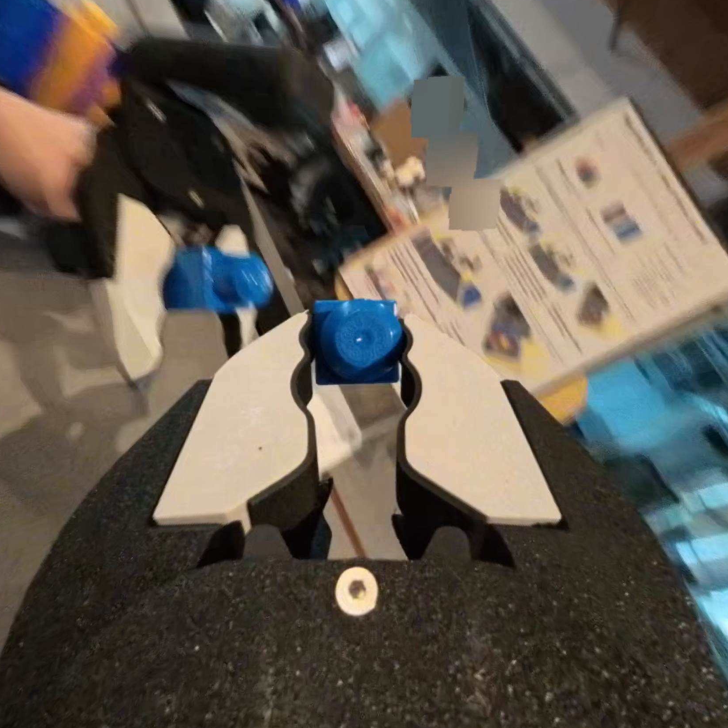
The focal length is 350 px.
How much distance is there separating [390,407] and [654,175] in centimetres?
194.9

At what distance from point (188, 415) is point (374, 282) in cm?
44.0

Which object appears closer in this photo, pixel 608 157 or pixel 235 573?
pixel 235 573

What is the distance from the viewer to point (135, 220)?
164mm

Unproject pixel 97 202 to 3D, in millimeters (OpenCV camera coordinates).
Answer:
(-117, -71, 149)

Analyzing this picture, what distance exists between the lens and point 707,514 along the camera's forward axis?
150.51 inches

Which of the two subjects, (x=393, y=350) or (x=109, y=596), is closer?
(x=109, y=596)

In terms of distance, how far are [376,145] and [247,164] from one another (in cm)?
114.3

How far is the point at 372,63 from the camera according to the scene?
4.180m

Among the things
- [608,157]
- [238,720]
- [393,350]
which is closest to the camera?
[238,720]

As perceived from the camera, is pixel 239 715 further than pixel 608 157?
No

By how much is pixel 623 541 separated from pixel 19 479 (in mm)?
354

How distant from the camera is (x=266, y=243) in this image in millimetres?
737

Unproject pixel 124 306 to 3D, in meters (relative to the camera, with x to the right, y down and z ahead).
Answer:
(-0.111, -0.027, 0.161)

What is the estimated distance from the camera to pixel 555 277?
1.557 ft

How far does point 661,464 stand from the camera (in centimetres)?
392.3

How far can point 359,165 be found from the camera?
6.115 feet

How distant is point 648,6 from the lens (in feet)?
9.547

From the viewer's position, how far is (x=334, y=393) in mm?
662

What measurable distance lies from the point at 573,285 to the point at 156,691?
0.545 m

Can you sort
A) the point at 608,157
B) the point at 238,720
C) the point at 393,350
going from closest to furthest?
the point at 238,720
the point at 393,350
the point at 608,157

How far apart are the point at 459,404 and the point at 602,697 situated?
5.2cm

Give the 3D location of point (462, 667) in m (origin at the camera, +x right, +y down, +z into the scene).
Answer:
(0.012, 0.035, 0.044)
